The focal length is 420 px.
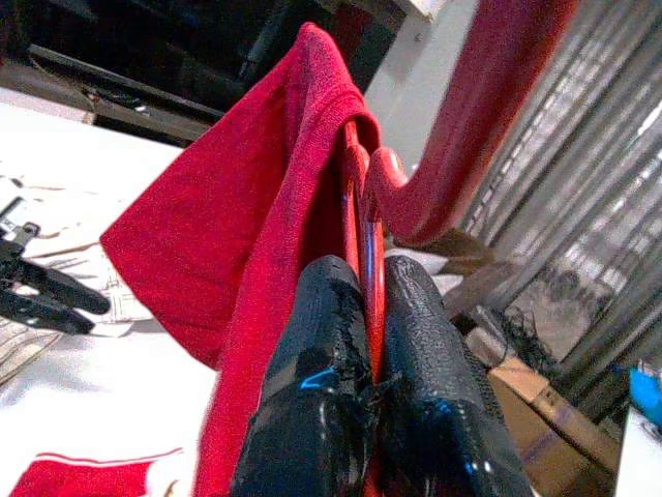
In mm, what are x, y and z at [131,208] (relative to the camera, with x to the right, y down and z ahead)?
(-134, -24, 284)

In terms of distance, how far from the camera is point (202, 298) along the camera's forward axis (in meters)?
0.29

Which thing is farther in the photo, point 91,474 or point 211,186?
point 91,474

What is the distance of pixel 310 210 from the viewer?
127 millimetres

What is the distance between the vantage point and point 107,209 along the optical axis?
1.696 feet

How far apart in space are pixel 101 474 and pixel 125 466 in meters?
0.02

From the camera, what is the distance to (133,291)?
0.29 m

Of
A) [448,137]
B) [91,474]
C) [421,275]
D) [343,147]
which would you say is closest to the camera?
[448,137]

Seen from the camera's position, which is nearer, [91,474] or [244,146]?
[244,146]

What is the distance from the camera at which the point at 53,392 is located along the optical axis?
42.7 cm

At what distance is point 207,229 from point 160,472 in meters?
0.25

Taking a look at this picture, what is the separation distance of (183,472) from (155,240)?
23.7 cm

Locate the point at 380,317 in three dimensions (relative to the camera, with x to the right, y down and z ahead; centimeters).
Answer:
(0.9, 1.2, 7.1)

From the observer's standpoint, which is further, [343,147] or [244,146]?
[244,146]

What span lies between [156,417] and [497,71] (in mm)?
505

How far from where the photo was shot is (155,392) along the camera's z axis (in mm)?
481

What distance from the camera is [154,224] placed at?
0.922ft

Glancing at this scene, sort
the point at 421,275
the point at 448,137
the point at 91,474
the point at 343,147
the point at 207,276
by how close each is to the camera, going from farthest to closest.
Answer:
the point at 91,474 > the point at 207,276 > the point at 343,147 > the point at 421,275 > the point at 448,137

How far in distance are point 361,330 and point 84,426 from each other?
0.45 m

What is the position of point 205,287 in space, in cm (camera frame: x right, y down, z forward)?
(-8.5, 3.0, 29.0)

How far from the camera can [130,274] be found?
0.953 feet

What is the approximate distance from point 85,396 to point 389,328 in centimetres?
47.9

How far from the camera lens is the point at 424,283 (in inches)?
3.10
